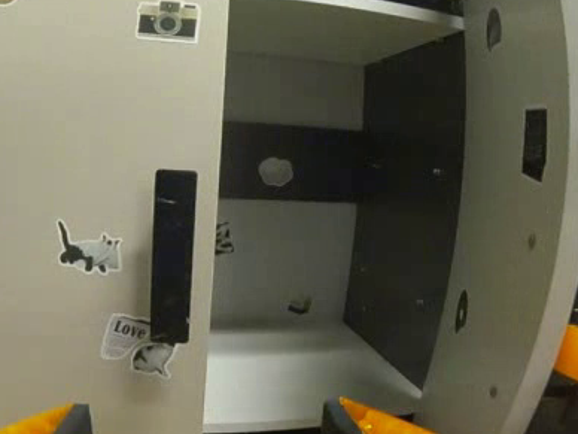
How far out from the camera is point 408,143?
1.925 feet

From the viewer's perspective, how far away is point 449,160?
501mm

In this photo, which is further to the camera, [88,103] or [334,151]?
[334,151]

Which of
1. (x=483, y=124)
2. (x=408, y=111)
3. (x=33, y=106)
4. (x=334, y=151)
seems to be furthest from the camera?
(x=334, y=151)

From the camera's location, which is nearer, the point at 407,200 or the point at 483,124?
the point at 483,124

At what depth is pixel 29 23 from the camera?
0.310 metres

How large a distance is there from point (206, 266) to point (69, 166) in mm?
145

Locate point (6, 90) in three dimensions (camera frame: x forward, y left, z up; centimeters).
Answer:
(31.5, 22.0, 11.3)

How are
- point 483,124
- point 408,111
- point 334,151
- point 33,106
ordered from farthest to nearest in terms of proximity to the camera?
point 334,151 → point 408,111 → point 483,124 → point 33,106

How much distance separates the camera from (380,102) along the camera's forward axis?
66.5 cm

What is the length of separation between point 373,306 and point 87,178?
0.475 m

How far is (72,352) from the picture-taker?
368 mm

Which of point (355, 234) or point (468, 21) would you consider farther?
point (355, 234)

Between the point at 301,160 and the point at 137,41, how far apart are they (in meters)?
0.404

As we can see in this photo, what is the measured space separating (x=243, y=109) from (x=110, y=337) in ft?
1.416

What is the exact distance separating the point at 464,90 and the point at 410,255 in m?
0.239

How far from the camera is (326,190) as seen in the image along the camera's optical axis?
0.736 m

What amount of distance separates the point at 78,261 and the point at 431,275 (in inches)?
15.03

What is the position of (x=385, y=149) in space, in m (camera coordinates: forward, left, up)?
(0.657, -0.137, 0.105)

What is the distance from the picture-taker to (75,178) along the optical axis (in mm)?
344

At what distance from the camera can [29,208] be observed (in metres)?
0.337

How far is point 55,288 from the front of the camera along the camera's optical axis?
35.4 centimetres

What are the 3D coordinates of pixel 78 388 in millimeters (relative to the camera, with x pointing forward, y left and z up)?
(376, 183, -181)
